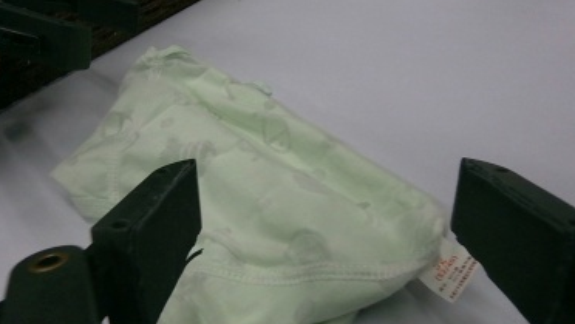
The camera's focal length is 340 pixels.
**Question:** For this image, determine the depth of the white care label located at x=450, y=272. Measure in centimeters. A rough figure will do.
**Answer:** Roughly 13 cm

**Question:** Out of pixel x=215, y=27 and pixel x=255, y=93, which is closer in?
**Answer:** Pixel x=255, y=93

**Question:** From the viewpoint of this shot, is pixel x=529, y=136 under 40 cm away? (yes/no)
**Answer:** Yes

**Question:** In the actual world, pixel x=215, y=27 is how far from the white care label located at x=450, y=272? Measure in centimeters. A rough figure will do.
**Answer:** Roughly 29 cm

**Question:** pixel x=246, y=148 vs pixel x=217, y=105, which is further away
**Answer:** Pixel x=217, y=105

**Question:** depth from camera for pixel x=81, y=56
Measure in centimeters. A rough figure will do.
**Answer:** Roughly 17 cm

